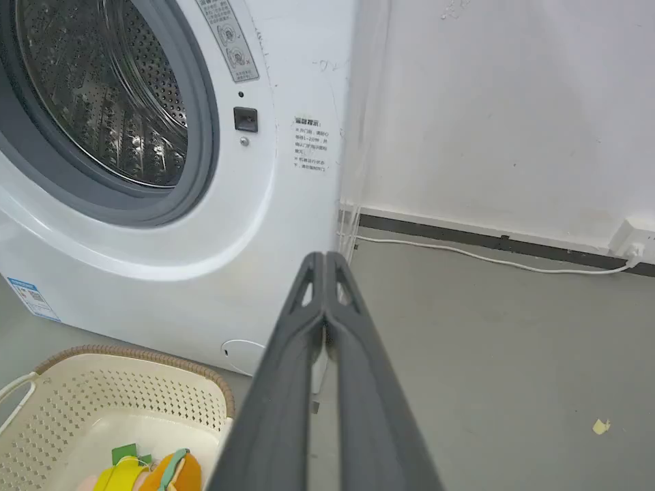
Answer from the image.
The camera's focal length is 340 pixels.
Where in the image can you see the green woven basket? No green woven basket in view, so I can't say.
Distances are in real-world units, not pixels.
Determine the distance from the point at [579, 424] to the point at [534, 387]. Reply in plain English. Somewhere around 3 inches.
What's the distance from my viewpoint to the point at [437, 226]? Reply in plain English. Depth: 36 inches.
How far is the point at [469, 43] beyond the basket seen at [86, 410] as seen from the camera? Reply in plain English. Estimated 6 inches.
